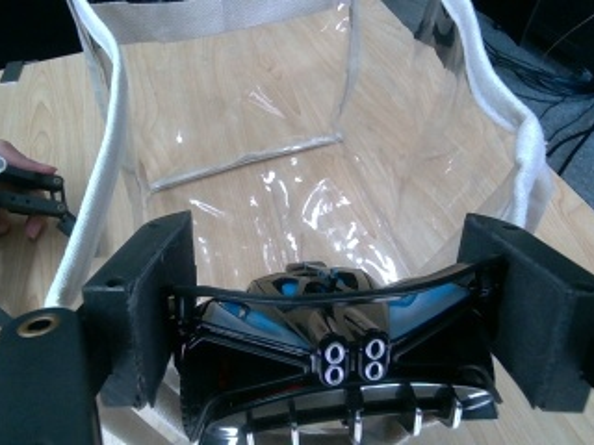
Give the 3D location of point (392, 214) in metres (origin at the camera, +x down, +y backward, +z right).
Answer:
(-0.008, -0.361, 0.085)

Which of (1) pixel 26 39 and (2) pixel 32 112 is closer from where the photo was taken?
(2) pixel 32 112

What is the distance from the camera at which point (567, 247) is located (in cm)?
33.6

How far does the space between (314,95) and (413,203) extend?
0.18 metres

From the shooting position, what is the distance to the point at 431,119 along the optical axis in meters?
0.43

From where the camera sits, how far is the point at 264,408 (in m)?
0.08

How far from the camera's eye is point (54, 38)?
1.09 meters

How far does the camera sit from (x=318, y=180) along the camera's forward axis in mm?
388

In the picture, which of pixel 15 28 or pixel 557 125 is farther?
pixel 557 125

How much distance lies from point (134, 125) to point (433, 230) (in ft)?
1.09

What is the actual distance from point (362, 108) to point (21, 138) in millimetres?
381

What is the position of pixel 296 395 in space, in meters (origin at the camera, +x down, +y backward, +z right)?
(0.033, -0.076, 0.000)

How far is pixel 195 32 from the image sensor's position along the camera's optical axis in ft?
0.94

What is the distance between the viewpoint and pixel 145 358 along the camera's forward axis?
0.07 m

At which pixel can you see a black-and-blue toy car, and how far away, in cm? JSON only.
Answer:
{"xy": [329, 353], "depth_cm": 7.4}

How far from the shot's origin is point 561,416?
0.860ft

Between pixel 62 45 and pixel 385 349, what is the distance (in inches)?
53.13

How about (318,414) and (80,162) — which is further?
(80,162)
